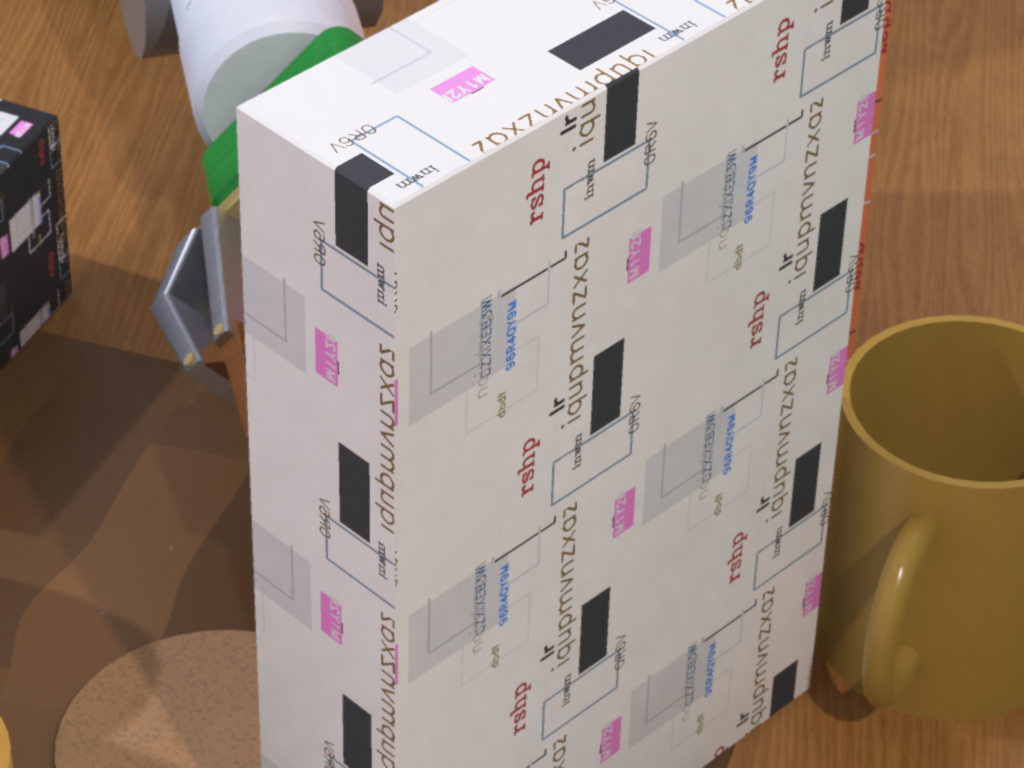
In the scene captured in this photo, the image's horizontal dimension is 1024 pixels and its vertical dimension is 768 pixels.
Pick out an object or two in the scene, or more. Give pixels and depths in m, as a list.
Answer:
- mug (927, 526): 1.014 m

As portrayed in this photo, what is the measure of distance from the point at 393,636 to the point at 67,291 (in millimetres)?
380

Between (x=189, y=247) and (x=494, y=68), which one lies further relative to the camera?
(x=189, y=247)

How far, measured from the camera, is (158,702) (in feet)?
3.491

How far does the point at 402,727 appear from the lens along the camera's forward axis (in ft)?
2.983

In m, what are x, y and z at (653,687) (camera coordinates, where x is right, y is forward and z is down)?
(0.043, 1.003, 0.091)

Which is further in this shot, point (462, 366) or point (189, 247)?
point (189, 247)

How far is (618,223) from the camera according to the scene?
86.7 centimetres

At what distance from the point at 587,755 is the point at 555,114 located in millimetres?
246

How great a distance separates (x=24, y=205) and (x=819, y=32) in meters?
0.381

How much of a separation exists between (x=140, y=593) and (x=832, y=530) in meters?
0.232

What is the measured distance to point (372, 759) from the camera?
3.031 ft

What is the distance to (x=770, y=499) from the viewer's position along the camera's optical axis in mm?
999

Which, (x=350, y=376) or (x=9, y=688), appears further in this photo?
(x=9, y=688)

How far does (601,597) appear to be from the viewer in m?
0.954

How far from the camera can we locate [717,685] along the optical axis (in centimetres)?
103.2

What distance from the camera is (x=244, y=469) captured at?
115.7 cm

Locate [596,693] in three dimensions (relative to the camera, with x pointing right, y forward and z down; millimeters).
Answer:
(25, 979, 91)
